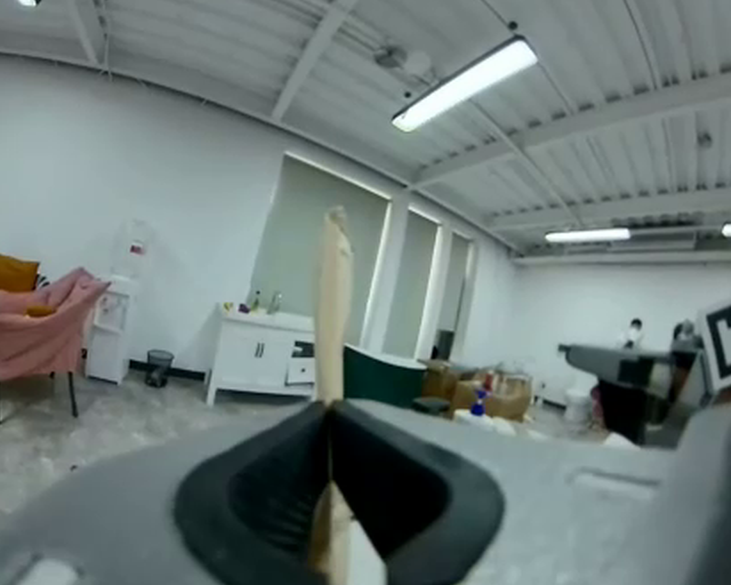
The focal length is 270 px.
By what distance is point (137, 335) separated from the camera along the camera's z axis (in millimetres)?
1766

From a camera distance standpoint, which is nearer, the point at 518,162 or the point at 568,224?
the point at 518,162

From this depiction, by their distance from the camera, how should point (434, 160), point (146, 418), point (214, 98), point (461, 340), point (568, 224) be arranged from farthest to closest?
point (461, 340), point (568, 224), point (434, 160), point (214, 98), point (146, 418)

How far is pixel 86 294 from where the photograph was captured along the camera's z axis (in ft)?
3.228

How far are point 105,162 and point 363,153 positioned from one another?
250.9cm

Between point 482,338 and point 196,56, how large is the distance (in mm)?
5171

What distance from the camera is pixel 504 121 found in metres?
1.946

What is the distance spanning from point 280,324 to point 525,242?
439.2cm

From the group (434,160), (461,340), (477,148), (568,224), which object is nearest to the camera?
(477,148)

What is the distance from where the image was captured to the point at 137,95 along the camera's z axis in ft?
4.961

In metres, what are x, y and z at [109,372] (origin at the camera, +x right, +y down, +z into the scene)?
(-1.839, 0.642, 1.412)

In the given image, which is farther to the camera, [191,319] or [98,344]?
[191,319]

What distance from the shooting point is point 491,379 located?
2.684m

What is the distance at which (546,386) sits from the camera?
4062mm

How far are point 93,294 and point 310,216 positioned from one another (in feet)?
6.824

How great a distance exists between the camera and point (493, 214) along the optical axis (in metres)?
3.850

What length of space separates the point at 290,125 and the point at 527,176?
8.399 feet

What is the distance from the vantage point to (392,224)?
325.9 cm

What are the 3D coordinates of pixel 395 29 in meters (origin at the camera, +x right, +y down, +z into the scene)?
(0.259, -1.619, 1.251)

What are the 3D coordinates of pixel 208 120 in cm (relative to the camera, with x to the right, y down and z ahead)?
(-141.4, -161.8, 193.6)

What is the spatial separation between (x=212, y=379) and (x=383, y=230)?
249.9 cm

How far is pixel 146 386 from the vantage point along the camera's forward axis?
1.598m

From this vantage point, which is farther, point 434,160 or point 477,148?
point 434,160
